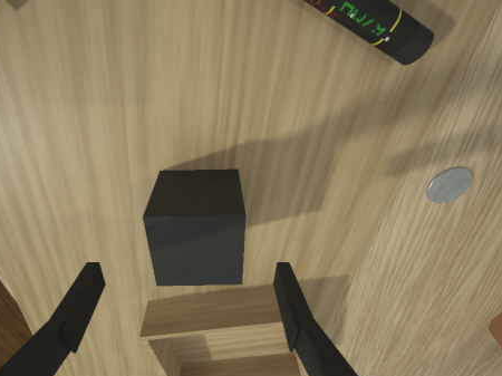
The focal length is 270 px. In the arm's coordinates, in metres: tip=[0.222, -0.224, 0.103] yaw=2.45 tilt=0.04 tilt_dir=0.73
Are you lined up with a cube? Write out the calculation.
Cube: at (196, 228)
Spot straight below the gripper: (191, 251)
Gap right in the picture ≈ 0.002 m
Gap up in the picture ≈ 0.015 m
Picture right, in the arm's axes = (cos(yaw), sin(yaw)) = (cos(2.45), sin(2.45)) = (-0.770, 0.638)
Picture up, in the arm's axes = (-sin(yaw), cos(yaw)) = (-0.638, -0.770)
Move = gap right × picture right + gap up × picture up = 0.002 × (-0.770, 0.638) + 0.015 × (-0.638, -0.770) = (-0.011, -0.010) m
New position = tip + move = (0.222, -0.224) + (-0.011, -0.010) = (0.211, -0.234) m
Distance to move = √((-0.011)² + (-0.010)²) = 0.015 m
Lined up (within 0.02 m)? 0.015 < 0.02, so yes
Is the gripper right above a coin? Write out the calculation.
Coin: at (449, 185)
Spot straight below the gripper: (191, 251)
Gap right in the picture ≈ 0.159 m
Gap up in the picture ≈ 0.013 m
Picture right, in the arm's axes = (cos(yaw), sin(yaw)) = (cos(2.45), sin(2.45)) = (-0.770, 0.638)
Picture up, in the arm's axes = (-sin(yaw), cos(yaw)) = (-0.638, -0.770)
Move = gap right × picture right + gap up × picture up = 0.159 × (-0.770, 0.638) + 0.013 × (-0.638, -0.770) = (-0.131, 0.091) m
New position = tip + move = (0.222, -0.224) + (-0.131, 0.091) = (0.091, -0.133) m
Distance to move = √((-0.131)² + 0.091²) = 0.160 m
Lined up (within 0.02 m)? 0.160 ≥ 0.02, so no
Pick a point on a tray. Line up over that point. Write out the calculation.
Tray: at (221, 352)
Spot straight below the gripper: (191, 251)
Gap right in the picture ≈ 0.020 m
Gap up in the picture ≈ -0.177 m
Picture right, in the arm's axes = (cos(yaw), sin(yaw)) = (cos(2.45), sin(2.45)) = (-0.770, 0.638)
Picture up, in the arm's axes = (-sin(yaw), cos(yaw)) = (-0.638, -0.770)
Move = gap right × picture right + gap up × picture up = 0.020 × (-0.770, 0.638) + (-0.177) × (-0.638, -0.770) = (0.098, 0.149) m
New position = tip + move = (0.222, -0.224) + (0.098, 0.149) = (0.320, -0.075) m
Distance to move = √(0.098² + 0.149²) = 0.178 m
Lined up before the move (within 0.02 m)? 0.178 ≥ 0.02, so no
